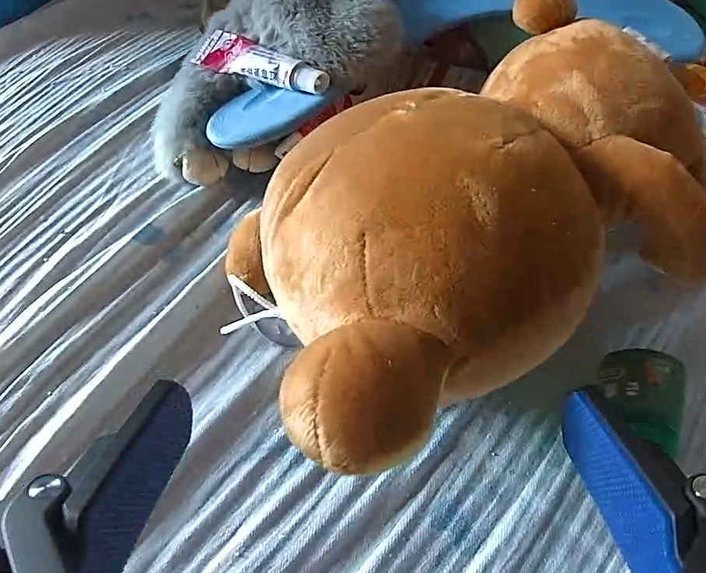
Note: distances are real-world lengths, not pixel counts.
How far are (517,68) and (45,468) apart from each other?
0.253m

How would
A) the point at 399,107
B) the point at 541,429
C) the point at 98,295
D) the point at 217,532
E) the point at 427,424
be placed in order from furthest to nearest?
the point at 98,295
the point at 541,429
the point at 217,532
the point at 399,107
the point at 427,424

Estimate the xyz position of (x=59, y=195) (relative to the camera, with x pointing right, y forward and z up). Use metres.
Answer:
(-0.179, 0.247, 0.052)

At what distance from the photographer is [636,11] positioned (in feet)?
0.616

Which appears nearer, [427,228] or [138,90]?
[427,228]

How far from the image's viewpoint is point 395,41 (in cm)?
20.7

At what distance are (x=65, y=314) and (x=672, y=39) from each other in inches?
13.29

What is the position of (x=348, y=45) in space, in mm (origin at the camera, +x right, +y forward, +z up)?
(-3, 204, 112)

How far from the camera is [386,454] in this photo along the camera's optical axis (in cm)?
10.2

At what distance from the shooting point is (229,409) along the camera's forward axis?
186mm

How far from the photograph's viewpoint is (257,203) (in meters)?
0.241

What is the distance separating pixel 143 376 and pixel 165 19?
0.327 meters

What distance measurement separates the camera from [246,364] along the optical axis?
0.645 feet

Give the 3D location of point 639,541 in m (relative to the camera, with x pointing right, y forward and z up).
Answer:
(0.052, 0.068, -0.049)

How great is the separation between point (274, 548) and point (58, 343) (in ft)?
0.451

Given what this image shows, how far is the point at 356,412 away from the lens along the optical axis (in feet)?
0.325

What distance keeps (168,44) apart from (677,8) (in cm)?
36.4

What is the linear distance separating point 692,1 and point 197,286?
41.2 cm

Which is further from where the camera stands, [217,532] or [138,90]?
[138,90]

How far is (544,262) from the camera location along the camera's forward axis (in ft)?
0.375

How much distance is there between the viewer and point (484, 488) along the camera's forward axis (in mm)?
169

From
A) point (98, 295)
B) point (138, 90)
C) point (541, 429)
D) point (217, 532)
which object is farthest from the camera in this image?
point (138, 90)
